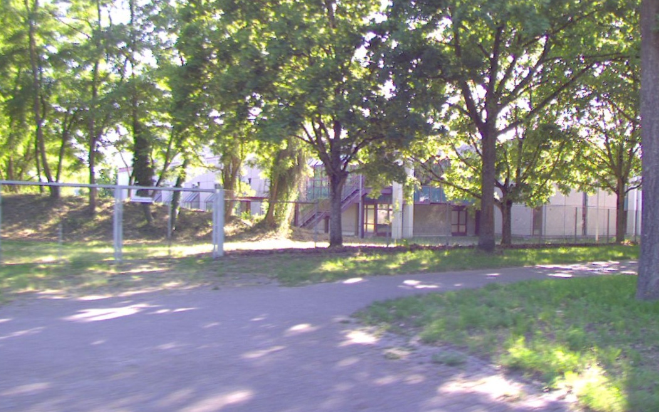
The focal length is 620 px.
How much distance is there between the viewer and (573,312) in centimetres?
817

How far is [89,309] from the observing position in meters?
8.46

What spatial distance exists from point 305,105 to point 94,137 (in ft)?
58.6

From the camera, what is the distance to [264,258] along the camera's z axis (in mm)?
15579

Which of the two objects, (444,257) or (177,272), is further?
(444,257)

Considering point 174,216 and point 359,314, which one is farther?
point 174,216

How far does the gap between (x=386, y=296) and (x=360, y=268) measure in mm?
3820

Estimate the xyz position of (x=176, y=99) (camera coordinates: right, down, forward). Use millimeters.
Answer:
(-4233, -2833, 17405)

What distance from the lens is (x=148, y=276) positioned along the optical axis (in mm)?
11867

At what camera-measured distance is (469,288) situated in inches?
404

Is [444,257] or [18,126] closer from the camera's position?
[444,257]

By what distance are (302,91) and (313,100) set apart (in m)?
1.58

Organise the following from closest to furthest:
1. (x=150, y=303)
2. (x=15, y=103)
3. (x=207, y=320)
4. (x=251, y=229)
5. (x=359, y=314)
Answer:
1. (x=207, y=320)
2. (x=359, y=314)
3. (x=150, y=303)
4. (x=15, y=103)
5. (x=251, y=229)

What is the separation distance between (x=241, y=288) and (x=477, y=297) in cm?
401

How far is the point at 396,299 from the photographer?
30.2 feet

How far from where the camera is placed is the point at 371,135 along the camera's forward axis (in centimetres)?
2170

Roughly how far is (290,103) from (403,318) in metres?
7.88

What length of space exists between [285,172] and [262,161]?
2.15 m

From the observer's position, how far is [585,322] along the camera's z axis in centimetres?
751

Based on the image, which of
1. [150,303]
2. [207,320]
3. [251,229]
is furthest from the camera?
[251,229]

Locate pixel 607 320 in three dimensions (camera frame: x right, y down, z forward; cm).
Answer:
(349, 139, 768)

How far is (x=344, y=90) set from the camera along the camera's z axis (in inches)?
560

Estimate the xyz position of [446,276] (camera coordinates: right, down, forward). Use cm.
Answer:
(237, 138, 1252)
